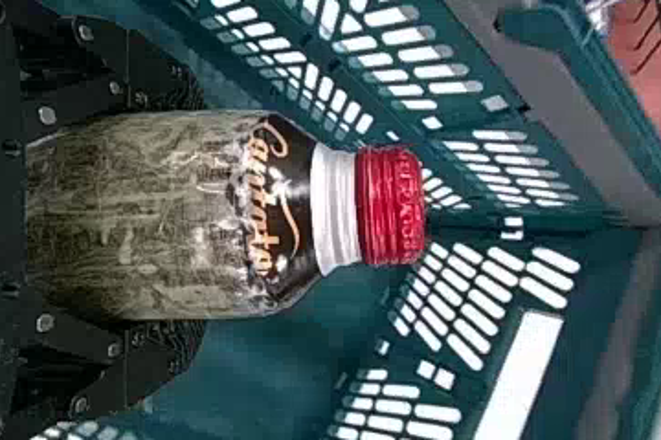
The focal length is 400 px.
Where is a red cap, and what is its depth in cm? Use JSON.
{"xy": [388, 176], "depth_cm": 12.8}
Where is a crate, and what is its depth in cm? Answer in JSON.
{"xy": [505, 341], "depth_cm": 28.0}
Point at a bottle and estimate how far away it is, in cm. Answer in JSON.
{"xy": [188, 239], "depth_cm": 11.8}
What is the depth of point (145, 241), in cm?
12.0
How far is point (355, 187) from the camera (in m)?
0.130
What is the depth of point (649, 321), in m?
0.215
